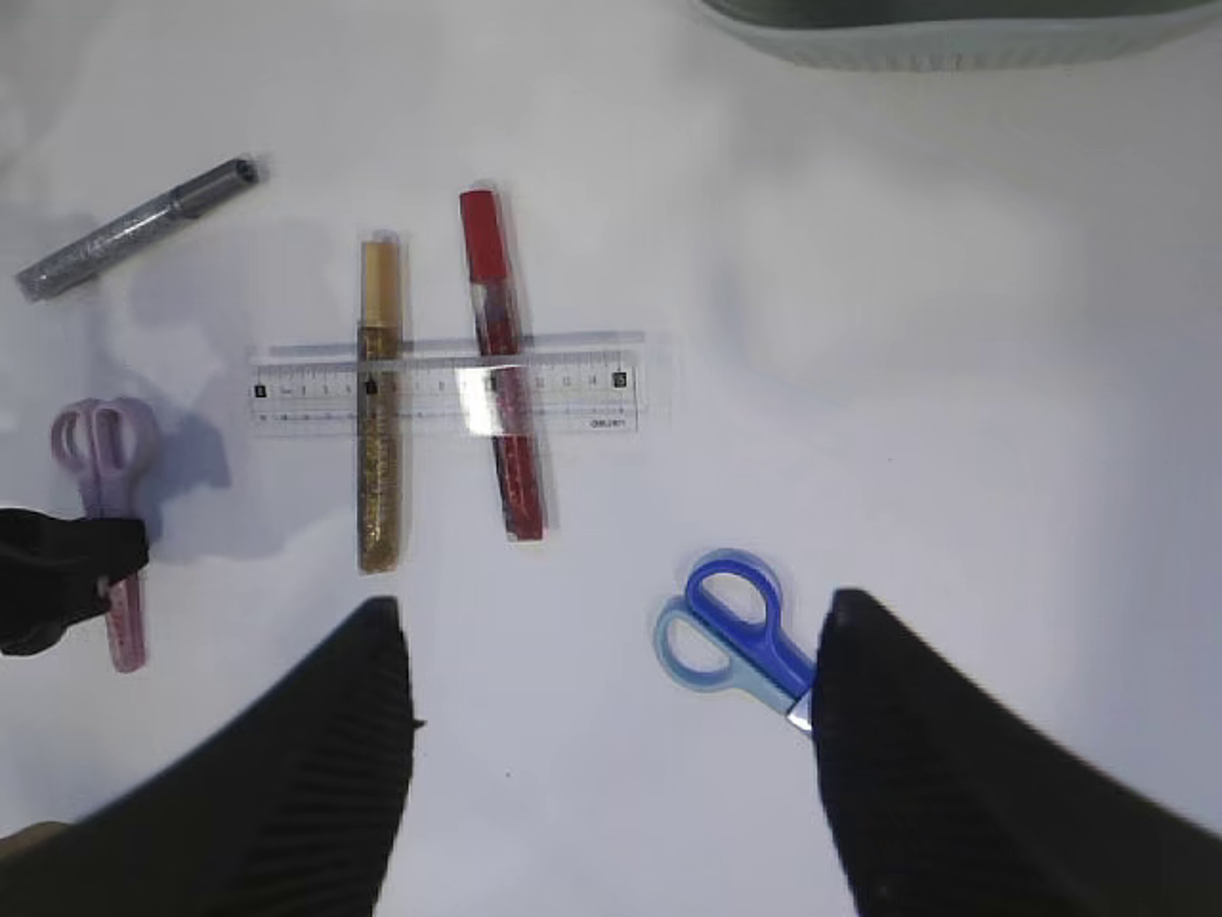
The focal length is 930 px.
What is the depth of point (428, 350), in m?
0.362
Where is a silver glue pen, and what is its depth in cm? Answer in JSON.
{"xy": [176, 209], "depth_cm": 38.2}
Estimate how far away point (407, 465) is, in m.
0.374
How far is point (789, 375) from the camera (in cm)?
32.1
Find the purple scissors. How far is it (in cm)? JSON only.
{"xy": [104, 440], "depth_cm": 42.2}
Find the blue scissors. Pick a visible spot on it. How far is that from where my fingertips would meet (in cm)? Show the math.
Where the fingertips would meet: pixel (605, 619), depth ≈ 12.1 cm
Blue scissors: pixel (766, 667), depth ≈ 33.0 cm
Forward = object depth - fingertip depth = 33.0 - 12.1 = 20.9 cm
Right of the fingertips ≈ 5.5 cm
Down from the fingertips ≈ 6.1 cm
Straight-line distance = sqrt(forward^2 + right^2 + down^2) = sqrt(20.9^2 + 5.5^2 + 6.1^2) = 22.5 cm
